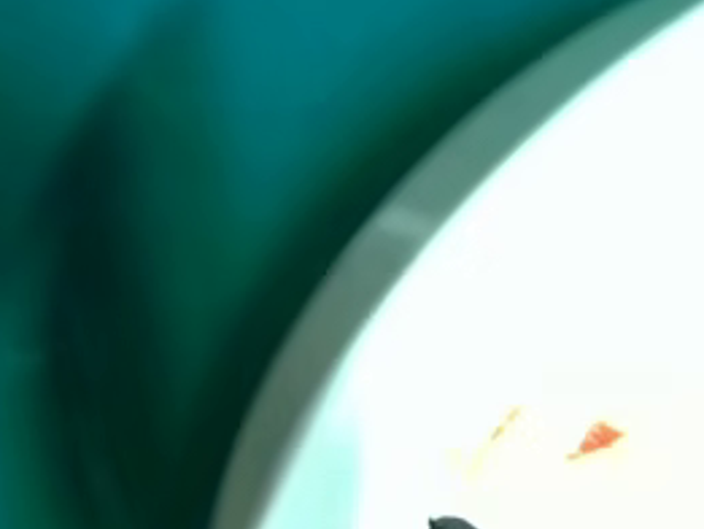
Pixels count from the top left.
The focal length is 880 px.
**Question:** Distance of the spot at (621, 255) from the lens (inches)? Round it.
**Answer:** 6in

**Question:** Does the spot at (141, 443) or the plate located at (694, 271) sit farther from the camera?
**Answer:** the plate located at (694, 271)

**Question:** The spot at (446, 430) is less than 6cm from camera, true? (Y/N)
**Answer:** N

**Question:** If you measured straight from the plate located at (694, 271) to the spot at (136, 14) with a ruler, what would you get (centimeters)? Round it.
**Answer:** 11cm

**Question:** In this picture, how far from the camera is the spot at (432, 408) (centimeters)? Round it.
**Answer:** 14cm

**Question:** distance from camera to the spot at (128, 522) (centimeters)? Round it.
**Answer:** 14cm

